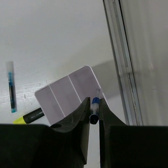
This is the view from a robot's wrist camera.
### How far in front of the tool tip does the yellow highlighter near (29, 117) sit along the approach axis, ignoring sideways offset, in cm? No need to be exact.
9 cm

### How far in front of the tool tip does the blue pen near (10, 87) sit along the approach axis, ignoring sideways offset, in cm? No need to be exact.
15 cm

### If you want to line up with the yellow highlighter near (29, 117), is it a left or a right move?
left

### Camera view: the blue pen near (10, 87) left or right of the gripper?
left

